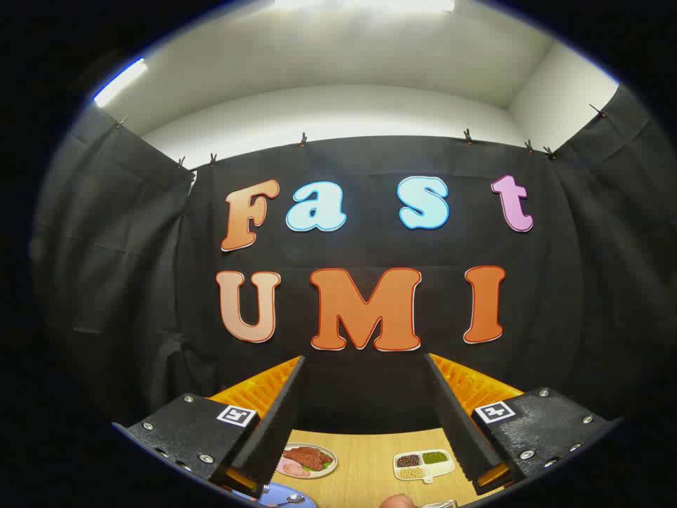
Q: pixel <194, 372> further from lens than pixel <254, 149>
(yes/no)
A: No.
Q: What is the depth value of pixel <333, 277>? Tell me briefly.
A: About 74.3 cm from the camera.
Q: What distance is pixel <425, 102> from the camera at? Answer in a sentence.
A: Its depth is about 116.5 cm.
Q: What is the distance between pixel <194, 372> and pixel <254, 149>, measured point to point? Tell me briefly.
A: ~136.4 cm
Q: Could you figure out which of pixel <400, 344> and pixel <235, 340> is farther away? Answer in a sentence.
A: Pixel <235, 340> is more distant.
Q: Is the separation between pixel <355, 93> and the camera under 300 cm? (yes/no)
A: Yes.
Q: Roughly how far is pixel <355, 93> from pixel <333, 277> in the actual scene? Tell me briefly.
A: Roughly 148.1 cm in a straight line.
